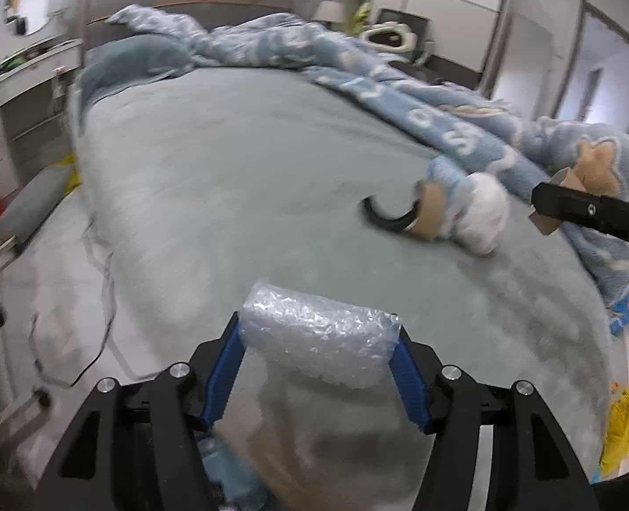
Distance of pixel (x=253, y=397) from the lens? (in inches) Round it. Number only.
=> 6
Please identify which of pixel (x=176, y=458) and pixel (x=284, y=200) is nearest the camera.
=> pixel (x=176, y=458)
Give an estimate of the distance between pixel (x=253, y=397) and pixel (x=340, y=442). (in inches) Round it. Number only.
=> 2
